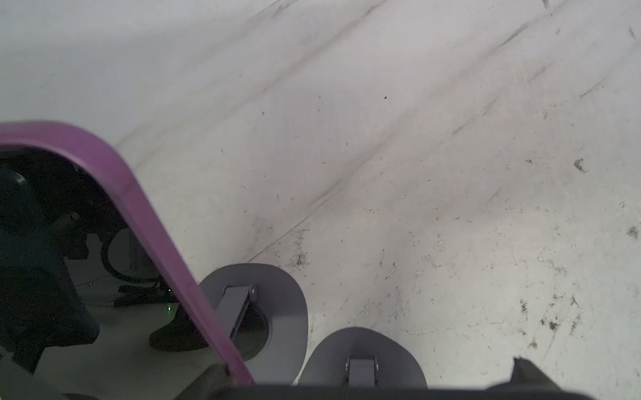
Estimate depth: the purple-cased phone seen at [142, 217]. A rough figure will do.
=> About 8 centimetres.
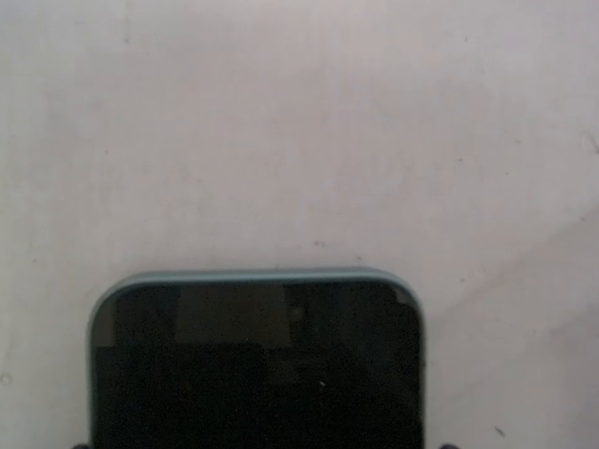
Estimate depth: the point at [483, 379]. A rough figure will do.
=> About 11 centimetres.
